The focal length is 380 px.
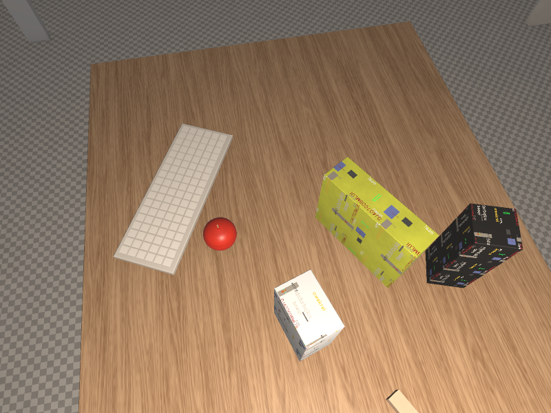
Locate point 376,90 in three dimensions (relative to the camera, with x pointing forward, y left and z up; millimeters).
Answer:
(1003, -264, 304)

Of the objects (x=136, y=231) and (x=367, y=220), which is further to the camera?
(x=136, y=231)

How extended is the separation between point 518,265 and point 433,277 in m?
0.201

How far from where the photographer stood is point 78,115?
6.229ft

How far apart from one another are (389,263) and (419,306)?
129 millimetres

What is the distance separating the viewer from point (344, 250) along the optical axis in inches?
31.14

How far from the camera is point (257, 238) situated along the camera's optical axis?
80.3 cm

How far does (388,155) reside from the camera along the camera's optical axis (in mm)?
905

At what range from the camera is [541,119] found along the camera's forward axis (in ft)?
6.219

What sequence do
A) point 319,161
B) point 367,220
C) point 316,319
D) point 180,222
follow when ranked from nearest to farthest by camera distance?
point 316,319, point 367,220, point 180,222, point 319,161

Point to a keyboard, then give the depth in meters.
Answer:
(174, 199), 0.827 meters

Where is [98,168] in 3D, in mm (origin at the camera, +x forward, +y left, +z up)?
(884, 408, 87)

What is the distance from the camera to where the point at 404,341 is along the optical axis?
2.321ft

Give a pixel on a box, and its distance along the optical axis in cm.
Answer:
(473, 245), 58.5 cm

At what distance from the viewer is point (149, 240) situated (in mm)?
782

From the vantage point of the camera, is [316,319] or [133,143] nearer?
[316,319]

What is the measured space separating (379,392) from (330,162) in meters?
0.485

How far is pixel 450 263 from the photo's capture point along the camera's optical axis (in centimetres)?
65.6

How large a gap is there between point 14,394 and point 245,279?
1.119 metres
